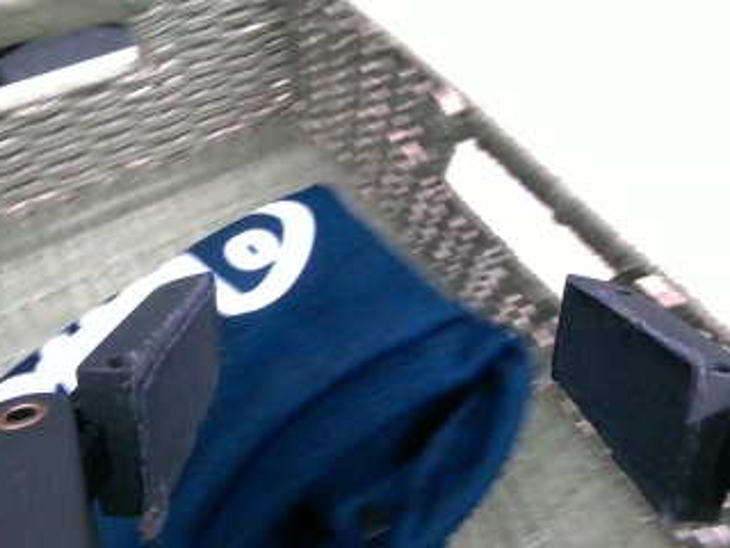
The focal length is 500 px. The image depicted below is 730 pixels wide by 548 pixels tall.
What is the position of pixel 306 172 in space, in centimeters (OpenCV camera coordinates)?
(-3.8, -6.5, 31.7)

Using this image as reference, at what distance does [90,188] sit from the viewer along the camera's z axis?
0.965 ft

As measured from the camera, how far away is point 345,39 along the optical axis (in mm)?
240

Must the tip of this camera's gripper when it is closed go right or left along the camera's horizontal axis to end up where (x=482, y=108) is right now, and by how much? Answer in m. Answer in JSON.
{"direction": "right", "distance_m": 0.040}

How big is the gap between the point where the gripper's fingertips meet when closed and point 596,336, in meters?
0.044

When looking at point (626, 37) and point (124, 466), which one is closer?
point (124, 466)

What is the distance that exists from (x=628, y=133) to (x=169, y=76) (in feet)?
1.056

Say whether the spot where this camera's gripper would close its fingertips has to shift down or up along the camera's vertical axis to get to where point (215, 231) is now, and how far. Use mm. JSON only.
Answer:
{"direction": "up", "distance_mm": 32}

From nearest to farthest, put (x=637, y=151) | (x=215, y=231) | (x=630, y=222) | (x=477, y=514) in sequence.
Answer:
(x=477, y=514)
(x=215, y=231)
(x=630, y=222)
(x=637, y=151)

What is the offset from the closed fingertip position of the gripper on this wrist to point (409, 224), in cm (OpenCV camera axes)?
(2.0, -3.5, 16.6)

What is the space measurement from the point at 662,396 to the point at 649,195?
31.3 cm

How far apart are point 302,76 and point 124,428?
0.897ft

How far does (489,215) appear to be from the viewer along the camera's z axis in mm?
220

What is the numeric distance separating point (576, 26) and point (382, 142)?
0.982ft

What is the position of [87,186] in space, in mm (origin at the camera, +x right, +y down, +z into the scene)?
(-170, -54, 295)

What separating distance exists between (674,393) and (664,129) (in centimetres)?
38.0

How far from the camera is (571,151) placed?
1.175ft

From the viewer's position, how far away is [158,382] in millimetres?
72

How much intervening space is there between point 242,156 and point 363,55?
0.120 m

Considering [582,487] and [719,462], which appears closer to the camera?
[719,462]

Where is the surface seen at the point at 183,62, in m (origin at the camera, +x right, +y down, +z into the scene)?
(-0.102, -0.118, 0.272)

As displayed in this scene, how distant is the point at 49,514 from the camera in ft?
0.157

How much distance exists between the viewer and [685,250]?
0.321 m

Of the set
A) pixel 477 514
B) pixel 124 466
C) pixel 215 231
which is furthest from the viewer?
pixel 215 231

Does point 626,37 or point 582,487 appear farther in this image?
point 626,37

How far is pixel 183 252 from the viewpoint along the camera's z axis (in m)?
0.255

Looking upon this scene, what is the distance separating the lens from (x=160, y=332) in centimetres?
7.5
